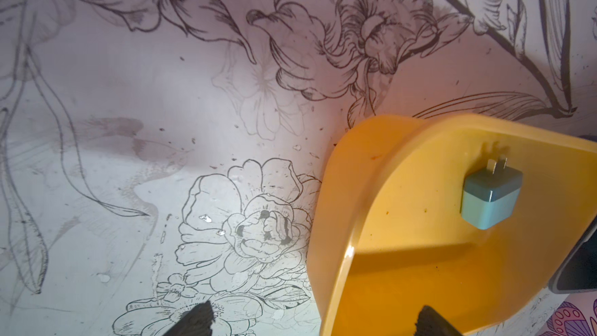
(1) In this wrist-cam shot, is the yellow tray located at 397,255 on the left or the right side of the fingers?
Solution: right
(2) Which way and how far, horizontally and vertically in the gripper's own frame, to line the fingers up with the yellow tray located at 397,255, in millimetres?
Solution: right 81 millimetres and down 69 millimetres
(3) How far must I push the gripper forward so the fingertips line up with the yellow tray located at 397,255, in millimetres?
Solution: 112 millimetres
